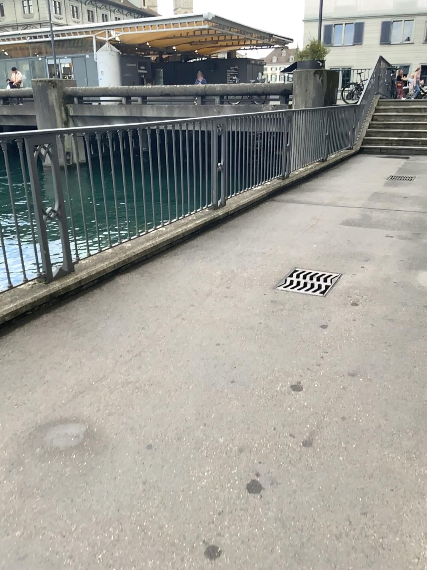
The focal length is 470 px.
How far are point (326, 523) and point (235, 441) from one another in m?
0.50

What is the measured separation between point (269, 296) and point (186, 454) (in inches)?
68.3

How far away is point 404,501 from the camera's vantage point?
65.0 inches

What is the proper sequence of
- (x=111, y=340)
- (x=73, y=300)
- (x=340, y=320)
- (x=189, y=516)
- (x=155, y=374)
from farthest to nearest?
(x=73, y=300)
(x=340, y=320)
(x=111, y=340)
(x=155, y=374)
(x=189, y=516)

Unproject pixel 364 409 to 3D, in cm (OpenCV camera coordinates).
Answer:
(69, 59, 214)

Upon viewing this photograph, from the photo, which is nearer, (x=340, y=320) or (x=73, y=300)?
(x=340, y=320)

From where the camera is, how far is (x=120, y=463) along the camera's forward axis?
6.05ft

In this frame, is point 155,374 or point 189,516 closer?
point 189,516

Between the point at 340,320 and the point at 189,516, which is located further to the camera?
the point at 340,320

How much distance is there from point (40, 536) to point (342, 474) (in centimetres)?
108

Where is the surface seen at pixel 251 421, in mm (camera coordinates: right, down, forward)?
(170, 623, 2082)

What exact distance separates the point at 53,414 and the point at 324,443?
3.92ft

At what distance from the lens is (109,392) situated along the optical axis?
2.30 meters

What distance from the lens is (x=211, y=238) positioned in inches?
192

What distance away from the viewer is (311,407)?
2166 millimetres

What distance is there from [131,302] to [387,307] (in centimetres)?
176

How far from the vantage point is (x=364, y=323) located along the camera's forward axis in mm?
3002

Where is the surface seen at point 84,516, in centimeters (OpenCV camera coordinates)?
(-43, 81, 161)

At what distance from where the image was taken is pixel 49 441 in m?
1.97

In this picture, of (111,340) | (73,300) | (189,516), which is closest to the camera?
(189,516)

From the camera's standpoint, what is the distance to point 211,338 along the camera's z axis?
2.82 meters

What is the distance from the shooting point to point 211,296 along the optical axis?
3.44 metres

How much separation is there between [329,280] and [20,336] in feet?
7.47
